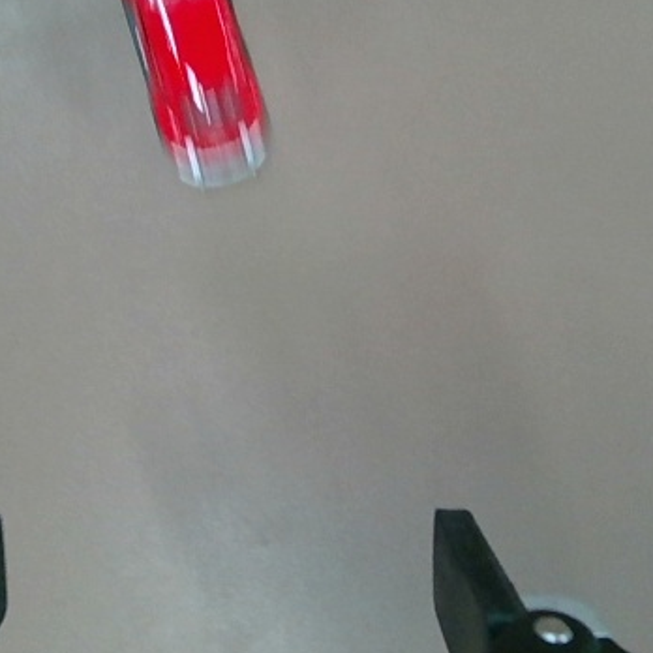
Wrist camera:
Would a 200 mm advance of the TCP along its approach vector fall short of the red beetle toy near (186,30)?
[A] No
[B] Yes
[A]
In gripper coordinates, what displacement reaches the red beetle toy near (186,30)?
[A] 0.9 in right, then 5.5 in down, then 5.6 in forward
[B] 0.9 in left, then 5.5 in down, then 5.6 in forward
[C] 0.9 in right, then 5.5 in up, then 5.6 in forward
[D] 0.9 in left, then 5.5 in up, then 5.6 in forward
[D]
